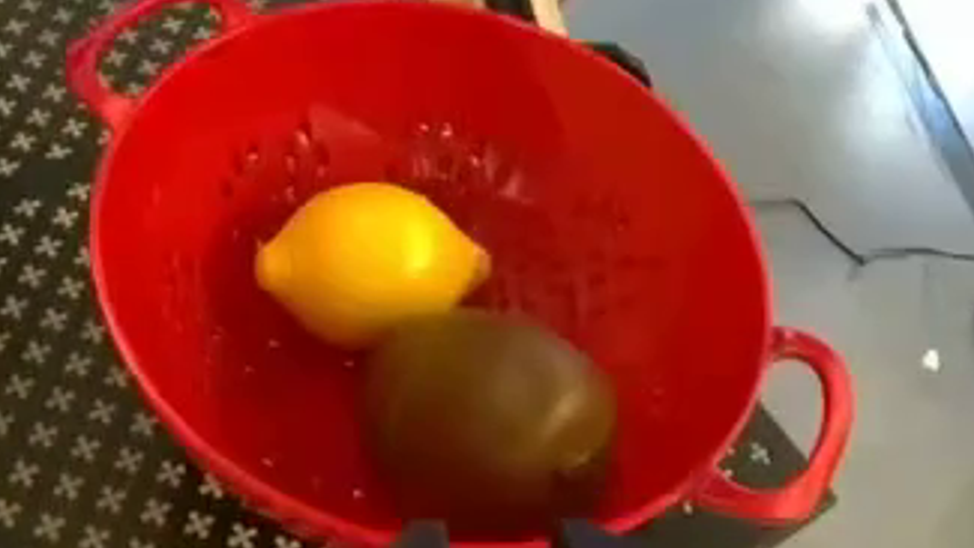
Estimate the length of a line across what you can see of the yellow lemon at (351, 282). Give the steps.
True size ≈ 4.4 cm
Edge pixels: (306, 328), (431, 203)
Size in the image = √((431 - 306)² + (328 - 203)²) = 177 px
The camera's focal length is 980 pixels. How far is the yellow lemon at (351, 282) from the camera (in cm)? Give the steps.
Depth = focal length × true size / size in the image = 980 × 4.4 / 177 = 24.4 cm
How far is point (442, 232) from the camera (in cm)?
24.3
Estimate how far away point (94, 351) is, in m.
0.262
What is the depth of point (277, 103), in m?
0.253
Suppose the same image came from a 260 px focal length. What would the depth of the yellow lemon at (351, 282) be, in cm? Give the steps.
Depth = focal length × true size / size in the image = 260 × 4.4 / 177 = 6.5 cm
